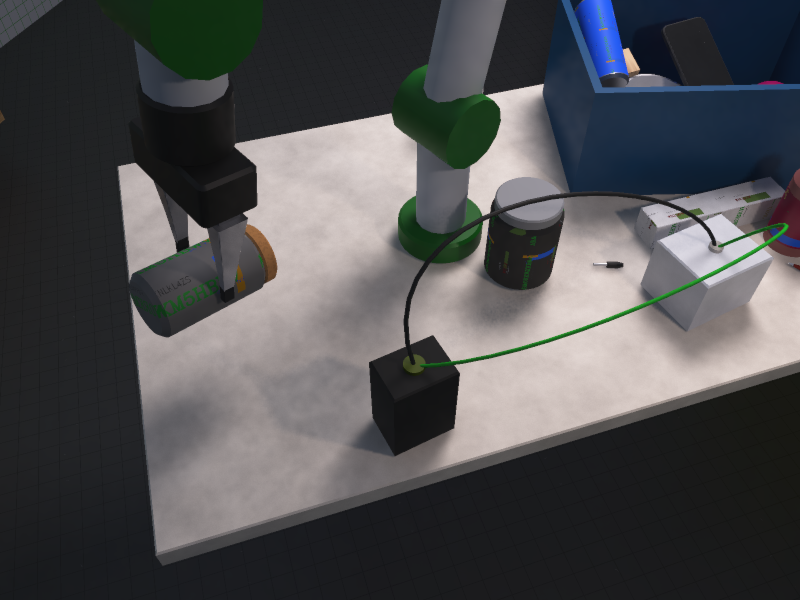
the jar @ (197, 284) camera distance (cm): 67.5
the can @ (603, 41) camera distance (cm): 97.0
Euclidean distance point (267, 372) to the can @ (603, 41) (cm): 63.3
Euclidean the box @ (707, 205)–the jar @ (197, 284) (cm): 66.8
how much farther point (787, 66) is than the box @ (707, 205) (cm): 16.7
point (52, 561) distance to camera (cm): 142.5
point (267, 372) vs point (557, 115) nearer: point (267, 372)
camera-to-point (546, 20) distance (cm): 281.7
